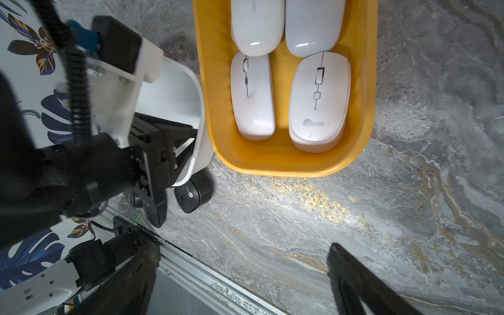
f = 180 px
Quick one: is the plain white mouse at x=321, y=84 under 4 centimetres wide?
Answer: no
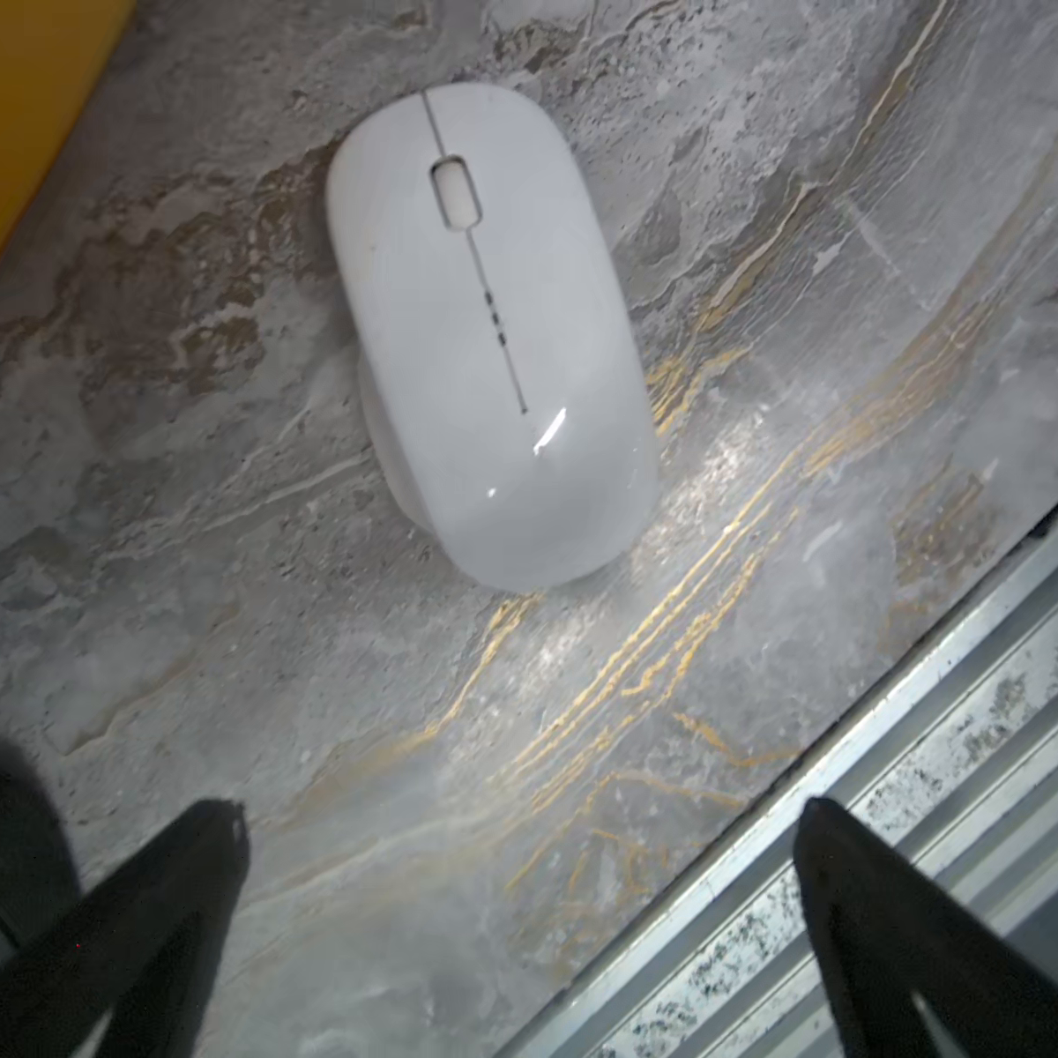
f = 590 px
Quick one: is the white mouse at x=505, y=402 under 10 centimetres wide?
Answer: yes
